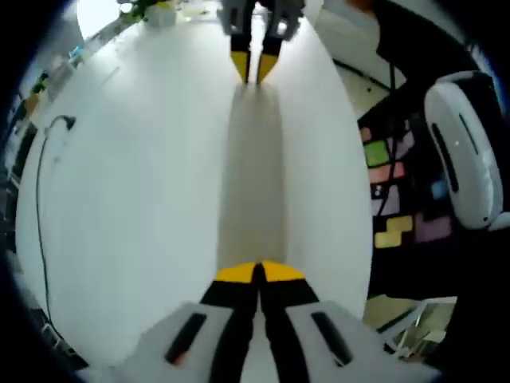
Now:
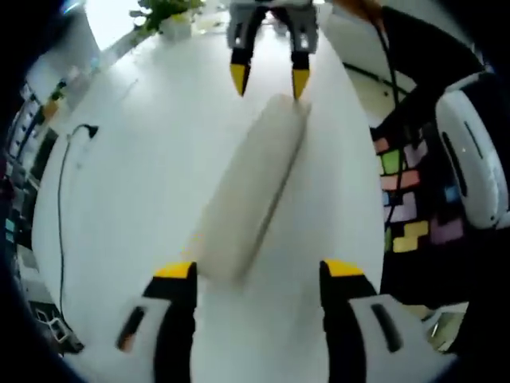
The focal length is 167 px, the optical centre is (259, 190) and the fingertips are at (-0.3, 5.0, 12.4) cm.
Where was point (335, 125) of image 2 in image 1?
[323, 117]
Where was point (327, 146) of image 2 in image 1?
[314, 138]
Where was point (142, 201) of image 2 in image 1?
[124, 199]
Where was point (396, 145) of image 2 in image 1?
[380, 136]
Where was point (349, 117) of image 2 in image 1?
[337, 110]
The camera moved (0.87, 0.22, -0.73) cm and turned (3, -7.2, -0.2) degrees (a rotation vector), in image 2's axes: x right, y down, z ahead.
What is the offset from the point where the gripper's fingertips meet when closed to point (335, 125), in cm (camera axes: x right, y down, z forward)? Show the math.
Same point in image 1: (323, 117)
Lens distortion: too large to triangulate
Depth by eye ≈ 22.2 cm
Right of the camera ≈ 11.4 cm
Down from the camera ≈ -9.8 cm
Offset = (right, down, depth) - fingertips = (11.4, -9.8, 22.2) - (-0.3, 5.0, 12.4) = (11.7, -14.8, 9.8) cm
Between the fingers? no
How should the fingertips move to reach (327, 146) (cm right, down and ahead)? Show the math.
Same point in image 1: (314, 138)
Lens distortion: too large to triangulate
Depth by eye ≈ 20.8 cm
Right of the camera ≈ 9.1 cm
Down from the camera ≈ -5.9 cm
Offset = (right, down, depth) - fingertips = (9.1, -5.9, 20.8) - (-0.3, 5.0, 12.4) = (9.4, -10.9, 8.4) cm
Between the fingers? no
